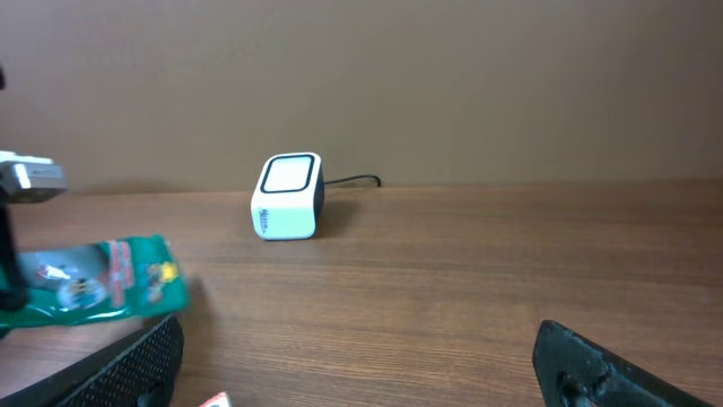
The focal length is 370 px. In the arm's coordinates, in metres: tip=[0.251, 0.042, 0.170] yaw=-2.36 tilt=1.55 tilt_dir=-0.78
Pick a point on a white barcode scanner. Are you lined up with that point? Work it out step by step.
White barcode scanner: at (287, 201)
Going straight down, the gripper lands: below the image
Offset right in the image ≈ -0.115 m
Offset up in the image ≈ 0.374 m
Image right, in the arm's axes = (cos(yaw), sin(yaw)) = (cos(-2.36), sin(-2.36)) = (-0.710, -0.704)
Image up, in the arm's axes = (-sin(yaw), cos(yaw)) = (0.704, -0.710)
Move = offset right * image right + offset up * image up = -0.115 * (-0.710, -0.704) + 0.374 * (0.704, -0.710) = (0.345, -0.185) m
New position = tip + move = (0.251, 0.042) + (0.345, -0.185) = (0.596, -0.143) m
Length of the move = sqrt(0.345^2 + (-0.185)^2) = 0.391 m
Lined up (within 0.02 m)? 0.391 >= 0.02, so no
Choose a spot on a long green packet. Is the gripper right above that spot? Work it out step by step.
Long green packet: at (104, 282)
Going straight down, the gripper lands: below the image
Offset right in the image ≈ -0.238 m
Offset up in the image ≈ 0.184 m
Image right, in the arm's axes = (cos(yaw), sin(yaw)) = (cos(-2.36), sin(-2.36)) = (-0.710, -0.704)
Image up, in the arm's axes = (-sin(yaw), cos(yaw)) = (0.704, -0.710)
Move = offset right * image right + offset up * image up = -0.238 * (-0.710, -0.704) + 0.184 * (0.704, -0.710) = (0.299, 0.037) m
New position = tip + move = (0.251, 0.042) + (0.299, 0.037) = (0.550, 0.079) m
Length of the move = sqrt(0.299^2 + 0.037^2) = 0.301 m
Lined up (within 0.02 m)? 0.301 >= 0.02, so no
